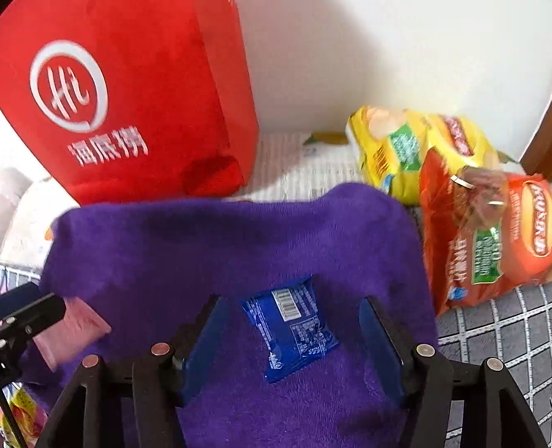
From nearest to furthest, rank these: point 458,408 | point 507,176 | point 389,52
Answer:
point 458,408 → point 507,176 → point 389,52

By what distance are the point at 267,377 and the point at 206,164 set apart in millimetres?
162

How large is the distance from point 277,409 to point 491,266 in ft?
0.600

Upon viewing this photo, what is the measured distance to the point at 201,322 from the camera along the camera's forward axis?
0.283 ft

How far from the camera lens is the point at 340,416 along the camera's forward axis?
0.417 ft

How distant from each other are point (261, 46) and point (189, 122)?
0.424ft

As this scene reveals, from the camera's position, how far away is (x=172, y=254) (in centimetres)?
20.0

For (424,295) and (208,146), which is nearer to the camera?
(424,295)

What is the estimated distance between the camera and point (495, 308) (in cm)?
14.7

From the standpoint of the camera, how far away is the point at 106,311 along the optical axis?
183mm

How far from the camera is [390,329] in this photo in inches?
3.08

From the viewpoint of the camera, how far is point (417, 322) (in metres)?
0.127

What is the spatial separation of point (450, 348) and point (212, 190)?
0.781 feet

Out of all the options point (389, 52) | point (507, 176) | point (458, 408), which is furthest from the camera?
point (389, 52)

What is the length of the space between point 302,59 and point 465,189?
0.654 ft

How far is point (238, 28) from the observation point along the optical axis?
17.5cm

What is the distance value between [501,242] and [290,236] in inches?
6.44

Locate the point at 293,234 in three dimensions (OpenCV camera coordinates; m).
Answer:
(0.013, 0.008, 0.187)

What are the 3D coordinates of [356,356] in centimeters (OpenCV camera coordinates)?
(5.3, 8.9, 14.7)

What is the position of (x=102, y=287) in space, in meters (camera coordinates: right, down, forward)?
(-0.166, 0.057, 0.195)

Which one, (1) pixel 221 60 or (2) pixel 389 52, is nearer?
(1) pixel 221 60

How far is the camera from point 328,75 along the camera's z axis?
0.780ft

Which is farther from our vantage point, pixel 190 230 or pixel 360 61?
pixel 360 61
